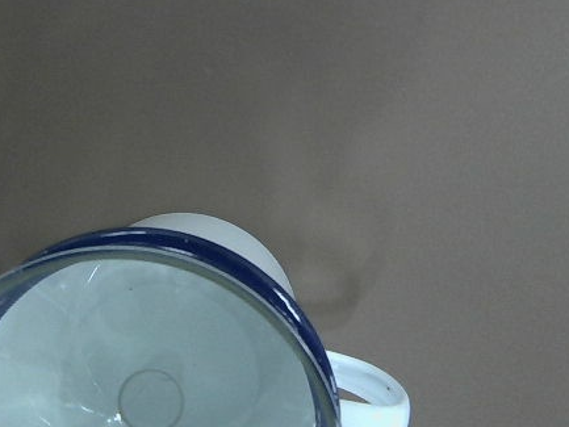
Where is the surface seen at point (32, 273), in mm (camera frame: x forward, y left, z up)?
(163, 68, -17)

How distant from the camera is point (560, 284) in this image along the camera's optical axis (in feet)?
0.884

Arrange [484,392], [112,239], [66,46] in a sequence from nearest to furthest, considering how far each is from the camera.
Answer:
[112,239] → [66,46] → [484,392]

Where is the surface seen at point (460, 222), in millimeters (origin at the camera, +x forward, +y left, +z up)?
(265, -74, -4)

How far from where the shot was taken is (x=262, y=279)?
0.565 ft

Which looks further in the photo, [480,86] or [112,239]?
[480,86]

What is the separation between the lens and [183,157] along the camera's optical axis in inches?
10.17

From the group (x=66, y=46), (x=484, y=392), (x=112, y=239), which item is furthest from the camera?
(x=484, y=392)

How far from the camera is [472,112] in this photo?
0.260 m

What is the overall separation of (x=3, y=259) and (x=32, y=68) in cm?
8.4

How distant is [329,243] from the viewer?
0.867ft

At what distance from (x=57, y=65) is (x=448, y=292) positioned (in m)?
0.193

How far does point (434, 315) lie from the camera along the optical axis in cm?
26.9

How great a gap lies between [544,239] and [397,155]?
0.234 ft

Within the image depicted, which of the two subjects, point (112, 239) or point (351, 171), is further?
point (351, 171)

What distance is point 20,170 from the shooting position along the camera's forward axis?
10.12 inches

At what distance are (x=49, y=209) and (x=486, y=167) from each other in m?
0.187

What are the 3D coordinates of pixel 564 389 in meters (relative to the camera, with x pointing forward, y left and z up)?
(0.275, -0.119, -0.075)

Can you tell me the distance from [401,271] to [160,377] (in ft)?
0.371

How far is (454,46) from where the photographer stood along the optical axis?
0.257 metres

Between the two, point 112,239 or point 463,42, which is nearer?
point 112,239

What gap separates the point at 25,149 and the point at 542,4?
22.6 centimetres

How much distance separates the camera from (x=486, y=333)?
0.889ft
